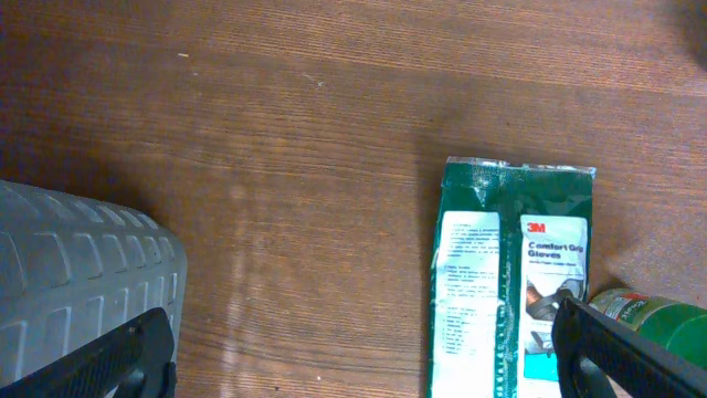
The green-lidded jar is located 25.1 cm from the end effector's fingertips.
Distance from the fingertips to the packet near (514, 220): 24.7 cm.
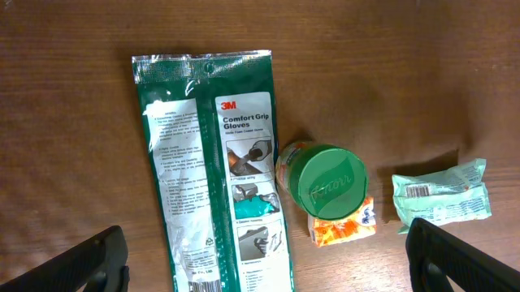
The green-lidded jar is located 14.1 cm from the end effector's fingertips.
Distance from the fingertips to the packet near (206, 94): 20.5 cm.
